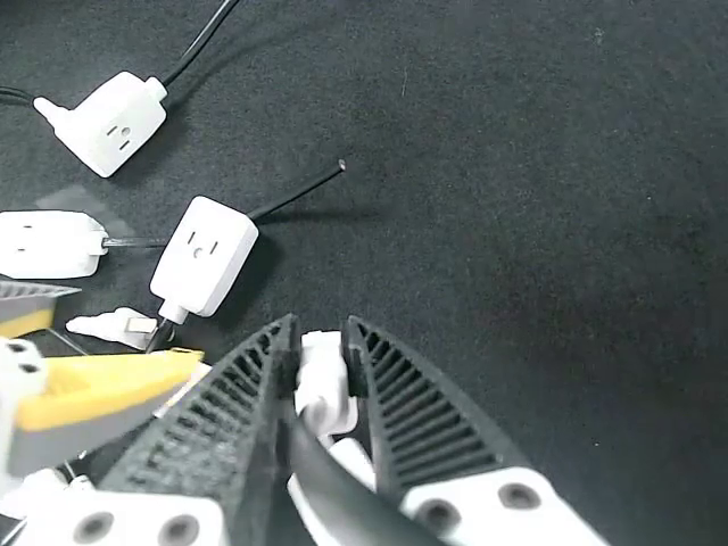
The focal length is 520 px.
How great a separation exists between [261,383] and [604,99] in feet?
0.72

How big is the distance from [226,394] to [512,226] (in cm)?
16.5

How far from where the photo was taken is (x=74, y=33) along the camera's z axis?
0.31 m

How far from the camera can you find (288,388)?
11.5 centimetres

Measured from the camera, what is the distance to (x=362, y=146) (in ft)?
0.84

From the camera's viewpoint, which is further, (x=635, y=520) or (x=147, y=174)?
(x=147, y=174)

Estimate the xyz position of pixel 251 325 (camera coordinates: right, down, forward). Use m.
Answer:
(-0.048, 0.028, 0.235)

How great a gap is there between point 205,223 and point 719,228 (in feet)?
0.72

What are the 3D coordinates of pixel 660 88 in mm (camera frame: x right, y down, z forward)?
(141, -82, 241)

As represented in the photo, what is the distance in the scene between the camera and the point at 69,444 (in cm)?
14.5

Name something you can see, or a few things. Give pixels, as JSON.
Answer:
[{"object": "white plastic cable-end block", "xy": [324, 393]}]

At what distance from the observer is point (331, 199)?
0.25 meters

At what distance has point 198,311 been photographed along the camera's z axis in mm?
225

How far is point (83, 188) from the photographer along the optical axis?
27.5 centimetres

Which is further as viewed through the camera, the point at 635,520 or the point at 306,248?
the point at 306,248

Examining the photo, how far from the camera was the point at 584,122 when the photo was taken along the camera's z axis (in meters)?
0.24

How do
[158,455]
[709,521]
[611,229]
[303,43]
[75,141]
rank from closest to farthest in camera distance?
[158,455] < [709,521] < [611,229] < [75,141] < [303,43]
